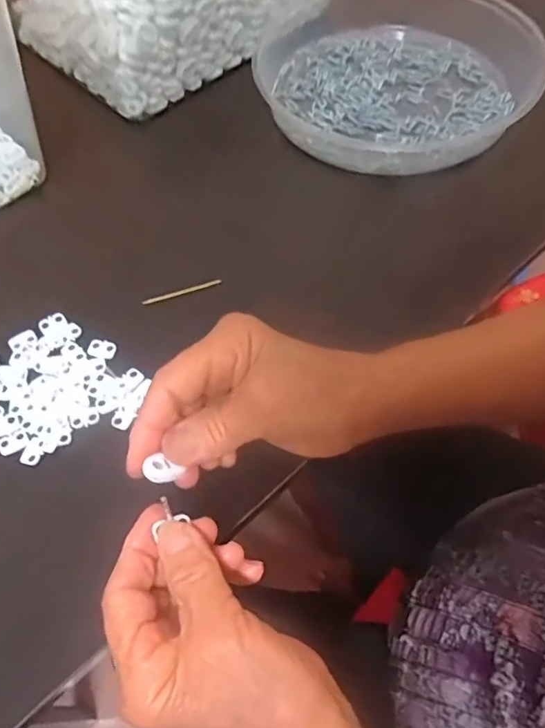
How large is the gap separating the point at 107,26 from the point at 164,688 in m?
0.48

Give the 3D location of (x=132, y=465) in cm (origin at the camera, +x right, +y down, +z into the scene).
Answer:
(-6.6, 4.9, 24.3)

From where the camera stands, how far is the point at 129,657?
0.19 metres

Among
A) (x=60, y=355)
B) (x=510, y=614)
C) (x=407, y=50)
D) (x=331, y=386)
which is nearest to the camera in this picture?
(x=331, y=386)

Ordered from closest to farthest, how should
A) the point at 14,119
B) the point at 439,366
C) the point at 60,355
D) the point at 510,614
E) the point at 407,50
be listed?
the point at 439,366 → the point at 510,614 → the point at 60,355 → the point at 14,119 → the point at 407,50

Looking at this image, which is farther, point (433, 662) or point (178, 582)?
point (433, 662)

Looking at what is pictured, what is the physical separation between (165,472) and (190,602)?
0.209 ft

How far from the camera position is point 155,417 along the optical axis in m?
0.24

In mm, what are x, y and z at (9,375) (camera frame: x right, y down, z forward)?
(-177, 10, 348)

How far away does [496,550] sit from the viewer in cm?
35.2

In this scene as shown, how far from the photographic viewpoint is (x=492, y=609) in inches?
12.53

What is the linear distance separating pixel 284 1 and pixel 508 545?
19.82 inches

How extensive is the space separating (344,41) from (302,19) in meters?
0.05

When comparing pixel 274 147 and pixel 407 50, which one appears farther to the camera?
pixel 407 50

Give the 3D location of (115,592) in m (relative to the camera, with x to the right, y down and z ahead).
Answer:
(-0.066, 0.097, 0.209)

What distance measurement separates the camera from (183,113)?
0.52 metres

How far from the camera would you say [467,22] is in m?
0.55

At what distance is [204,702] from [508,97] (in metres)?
0.53

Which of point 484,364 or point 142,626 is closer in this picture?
point 142,626

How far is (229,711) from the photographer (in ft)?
0.59

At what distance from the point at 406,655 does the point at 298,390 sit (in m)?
0.24

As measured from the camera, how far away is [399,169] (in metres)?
0.46

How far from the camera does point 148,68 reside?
1.550 ft
